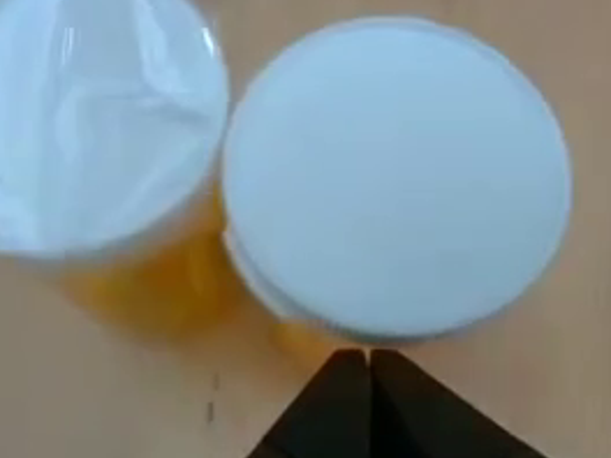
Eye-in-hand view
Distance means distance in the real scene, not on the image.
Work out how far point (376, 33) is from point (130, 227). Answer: 4.1 centimetres.
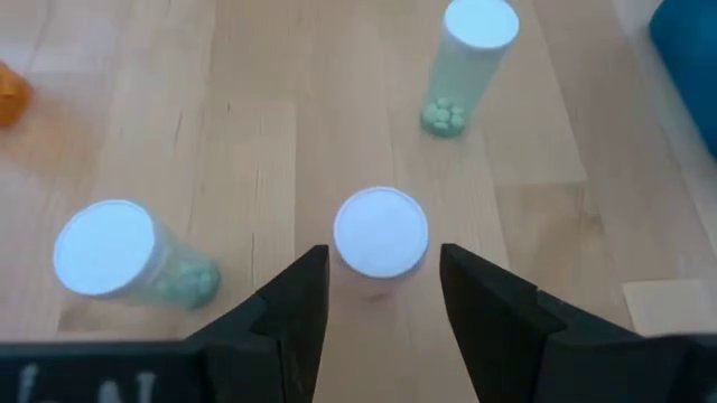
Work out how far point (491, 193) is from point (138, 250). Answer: 14.2 centimetres.
